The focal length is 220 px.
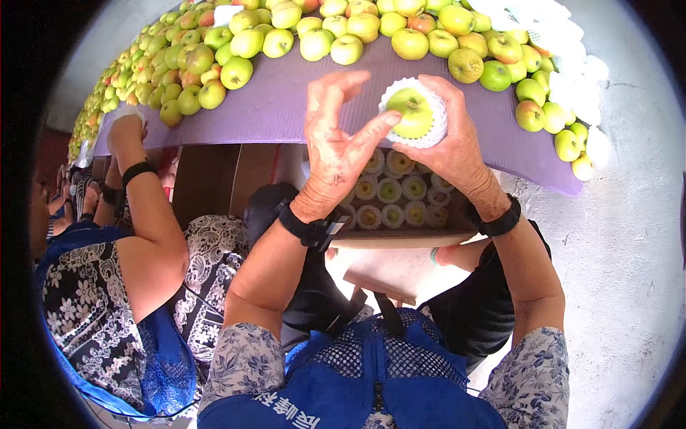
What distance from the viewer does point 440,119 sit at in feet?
0.615

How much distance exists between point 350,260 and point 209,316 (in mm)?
516

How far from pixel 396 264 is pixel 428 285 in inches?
5.61

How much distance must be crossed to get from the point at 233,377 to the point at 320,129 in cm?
25.5

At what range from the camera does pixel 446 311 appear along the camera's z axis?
1.262ft

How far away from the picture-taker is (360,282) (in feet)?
2.438

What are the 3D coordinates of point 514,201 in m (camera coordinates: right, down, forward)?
(0.198, -0.026, 0.238)

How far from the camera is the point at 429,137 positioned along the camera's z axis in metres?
0.205

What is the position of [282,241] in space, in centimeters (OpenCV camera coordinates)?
(-9.7, 2.3, 24.9)

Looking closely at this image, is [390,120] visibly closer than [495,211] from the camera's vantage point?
Yes

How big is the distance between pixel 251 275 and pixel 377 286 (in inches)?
21.74

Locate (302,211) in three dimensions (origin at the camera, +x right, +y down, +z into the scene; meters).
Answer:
(-0.067, -0.011, 0.236)

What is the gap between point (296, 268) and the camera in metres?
0.277

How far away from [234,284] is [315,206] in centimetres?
16.7

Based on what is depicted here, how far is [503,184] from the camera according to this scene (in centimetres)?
73.3

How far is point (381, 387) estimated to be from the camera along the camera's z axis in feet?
0.633

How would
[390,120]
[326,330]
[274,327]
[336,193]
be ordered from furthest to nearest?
[326,330], [274,327], [336,193], [390,120]

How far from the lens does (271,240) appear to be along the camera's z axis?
249 mm

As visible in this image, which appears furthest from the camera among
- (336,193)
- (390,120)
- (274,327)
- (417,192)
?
(417,192)

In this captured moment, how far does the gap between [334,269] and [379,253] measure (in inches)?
6.61

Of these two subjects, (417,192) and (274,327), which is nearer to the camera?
(274,327)

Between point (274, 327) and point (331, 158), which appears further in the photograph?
point (274, 327)

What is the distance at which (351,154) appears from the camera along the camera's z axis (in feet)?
0.655
